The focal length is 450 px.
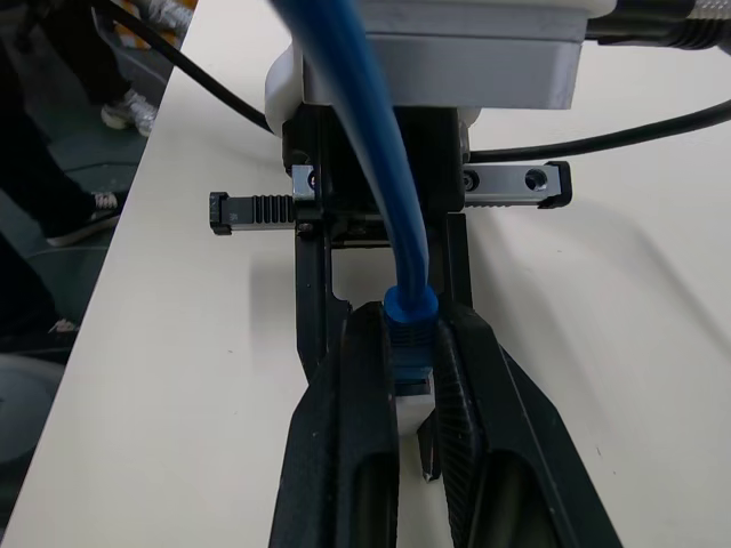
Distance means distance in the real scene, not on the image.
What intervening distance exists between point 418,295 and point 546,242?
130 millimetres

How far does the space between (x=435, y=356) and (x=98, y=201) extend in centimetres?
132.2

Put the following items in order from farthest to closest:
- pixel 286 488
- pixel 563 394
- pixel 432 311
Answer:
pixel 563 394 → pixel 432 311 → pixel 286 488

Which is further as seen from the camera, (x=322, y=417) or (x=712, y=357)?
(x=712, y=357)

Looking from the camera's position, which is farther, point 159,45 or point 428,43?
point 159,45

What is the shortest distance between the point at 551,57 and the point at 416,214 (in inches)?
1.36

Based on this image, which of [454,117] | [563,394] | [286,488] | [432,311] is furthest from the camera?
[563,394]

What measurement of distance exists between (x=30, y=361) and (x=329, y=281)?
0.269m

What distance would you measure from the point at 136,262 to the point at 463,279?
0.139 m

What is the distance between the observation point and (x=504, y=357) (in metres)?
0.073

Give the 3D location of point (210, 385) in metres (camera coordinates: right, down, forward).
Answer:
(-0.053, 0.039, 0.157)

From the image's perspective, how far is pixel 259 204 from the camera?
0.137m

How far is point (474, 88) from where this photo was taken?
74 mm

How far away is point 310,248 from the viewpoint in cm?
12.7

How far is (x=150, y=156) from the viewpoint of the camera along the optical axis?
23.0 cm

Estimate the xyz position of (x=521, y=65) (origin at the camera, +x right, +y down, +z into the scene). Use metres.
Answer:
(0.026, -0.034, 0.073)

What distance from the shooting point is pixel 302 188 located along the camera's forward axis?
0.118 meters

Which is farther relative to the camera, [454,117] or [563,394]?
[563,394]

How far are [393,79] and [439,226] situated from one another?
0.205ft

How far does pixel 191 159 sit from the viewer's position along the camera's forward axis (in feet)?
0.747

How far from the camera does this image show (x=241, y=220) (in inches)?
5.32

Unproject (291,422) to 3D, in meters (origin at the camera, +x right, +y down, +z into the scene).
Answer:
(-0.010, 0.022, 0.067)

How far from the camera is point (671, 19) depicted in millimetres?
80
